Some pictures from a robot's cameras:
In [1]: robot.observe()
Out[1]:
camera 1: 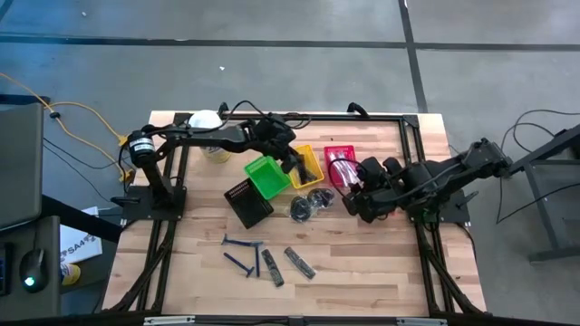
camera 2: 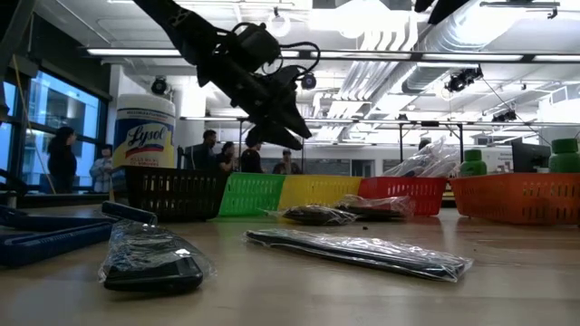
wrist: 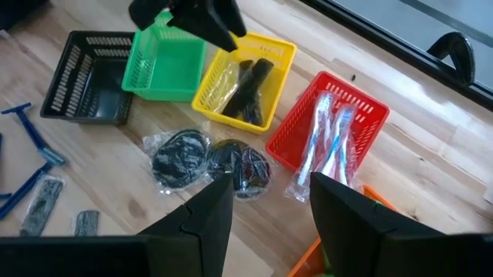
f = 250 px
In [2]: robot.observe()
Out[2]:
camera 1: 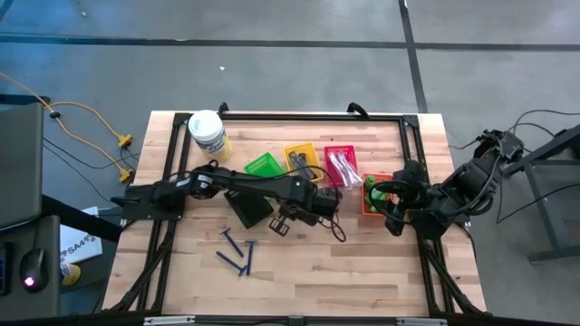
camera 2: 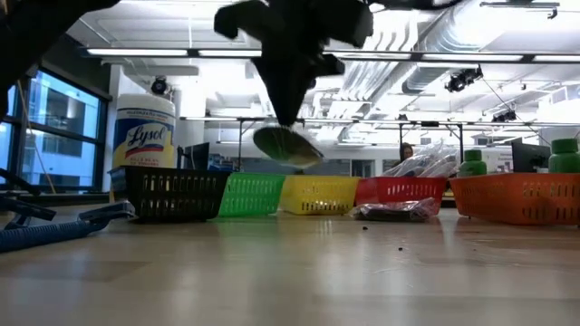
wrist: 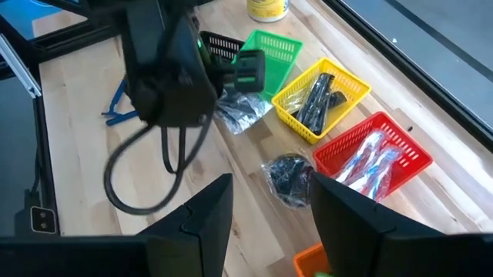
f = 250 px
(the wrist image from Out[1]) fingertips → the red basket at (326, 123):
255 mm.
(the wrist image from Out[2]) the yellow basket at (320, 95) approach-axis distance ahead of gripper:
382 mm.
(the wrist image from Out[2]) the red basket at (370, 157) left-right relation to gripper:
Right.
